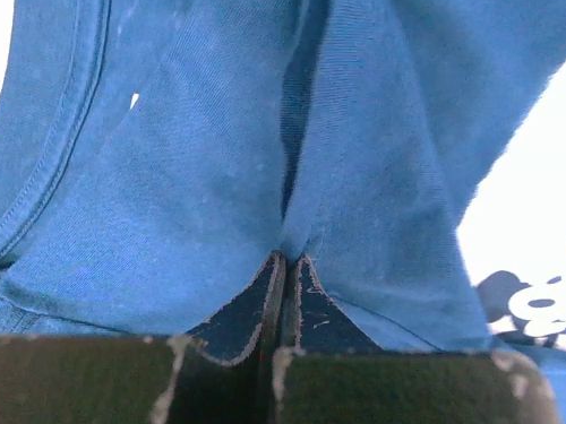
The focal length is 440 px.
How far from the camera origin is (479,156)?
164 millimetres

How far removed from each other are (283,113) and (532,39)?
0.089 m

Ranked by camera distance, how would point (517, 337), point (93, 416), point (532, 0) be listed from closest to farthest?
point (93, 416), point (532, 0), point (517, 337)

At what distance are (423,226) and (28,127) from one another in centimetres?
14.5

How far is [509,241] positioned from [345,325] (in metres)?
0.124

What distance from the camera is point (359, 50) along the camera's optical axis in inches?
5.60

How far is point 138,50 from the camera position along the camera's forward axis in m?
0.144

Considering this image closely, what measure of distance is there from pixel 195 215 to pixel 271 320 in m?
0.084

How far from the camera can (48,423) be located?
3.1 cm

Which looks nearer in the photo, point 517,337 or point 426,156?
point 426,156

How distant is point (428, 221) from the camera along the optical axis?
0.170m

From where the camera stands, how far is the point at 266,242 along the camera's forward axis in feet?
0.573

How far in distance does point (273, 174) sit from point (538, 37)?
0.103 metres

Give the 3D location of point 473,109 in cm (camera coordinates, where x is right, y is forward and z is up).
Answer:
(6.9, 15.6, 3.7)

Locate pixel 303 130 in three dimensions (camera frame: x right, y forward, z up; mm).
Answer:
(7, 156, 29)

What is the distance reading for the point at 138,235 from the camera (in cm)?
16.7

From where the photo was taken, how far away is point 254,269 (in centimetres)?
18.0

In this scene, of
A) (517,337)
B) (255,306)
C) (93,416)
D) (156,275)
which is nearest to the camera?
(93,416)

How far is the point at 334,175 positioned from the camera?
0.162 m

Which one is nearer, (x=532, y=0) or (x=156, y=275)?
(x=532, y=0)

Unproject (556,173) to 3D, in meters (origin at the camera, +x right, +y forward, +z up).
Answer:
(0.108, 0.168, 0.015)

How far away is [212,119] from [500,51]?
0.101 meters

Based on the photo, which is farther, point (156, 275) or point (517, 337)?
point (517, 337)
